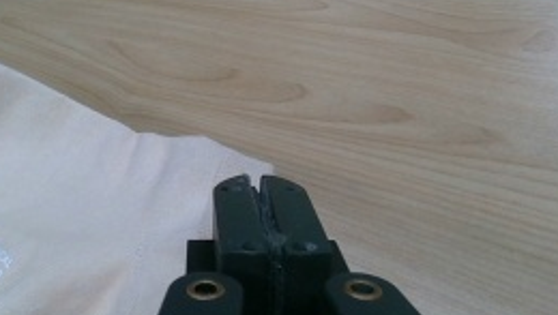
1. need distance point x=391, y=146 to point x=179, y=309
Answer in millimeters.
161
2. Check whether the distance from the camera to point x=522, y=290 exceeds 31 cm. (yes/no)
No
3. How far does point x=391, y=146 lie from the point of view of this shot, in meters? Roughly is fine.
0.21
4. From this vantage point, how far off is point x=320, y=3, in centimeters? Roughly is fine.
28
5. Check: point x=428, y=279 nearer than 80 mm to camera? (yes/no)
No
